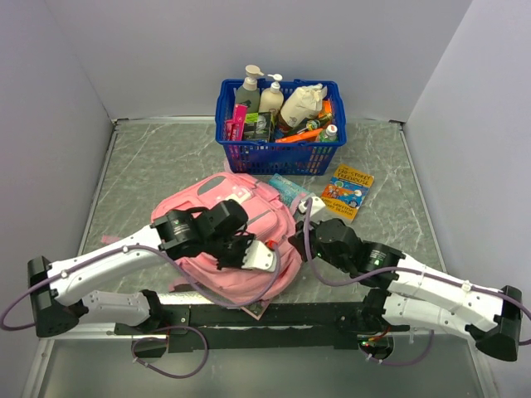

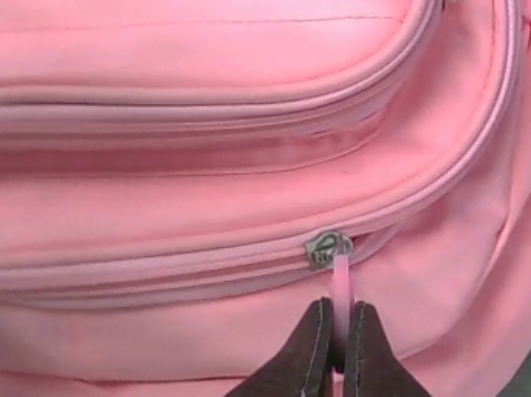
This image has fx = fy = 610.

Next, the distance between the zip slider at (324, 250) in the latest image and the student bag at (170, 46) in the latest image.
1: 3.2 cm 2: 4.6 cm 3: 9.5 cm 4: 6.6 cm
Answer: 4: 6.6 cm
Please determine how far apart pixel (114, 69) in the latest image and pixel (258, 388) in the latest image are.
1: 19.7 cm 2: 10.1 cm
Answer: 2: 10.1 cm
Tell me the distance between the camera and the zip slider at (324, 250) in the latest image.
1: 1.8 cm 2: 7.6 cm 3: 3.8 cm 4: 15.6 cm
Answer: 4: 15.6 cm
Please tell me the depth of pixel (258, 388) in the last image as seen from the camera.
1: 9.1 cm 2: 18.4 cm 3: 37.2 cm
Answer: 1: 9.1 cm
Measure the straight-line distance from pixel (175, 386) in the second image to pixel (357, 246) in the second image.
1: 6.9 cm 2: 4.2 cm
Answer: 1: 6.9 cm
